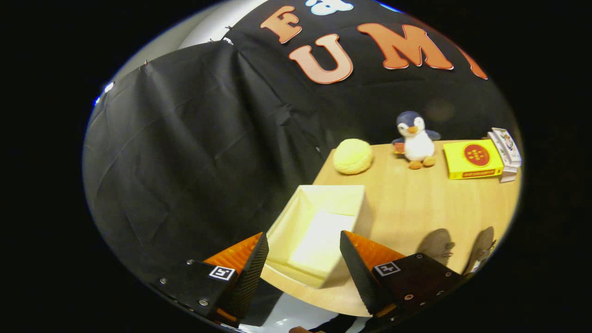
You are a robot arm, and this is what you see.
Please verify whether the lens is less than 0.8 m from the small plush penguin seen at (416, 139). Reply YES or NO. YES.
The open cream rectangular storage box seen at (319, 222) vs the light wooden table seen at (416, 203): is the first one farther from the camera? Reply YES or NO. YES.
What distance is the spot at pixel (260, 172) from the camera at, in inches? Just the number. 35.2
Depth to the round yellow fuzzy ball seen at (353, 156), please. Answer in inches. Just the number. 21.9
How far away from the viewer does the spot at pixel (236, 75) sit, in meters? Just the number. 0.711
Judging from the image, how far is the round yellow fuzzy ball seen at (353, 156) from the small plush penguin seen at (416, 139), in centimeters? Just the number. 26.3
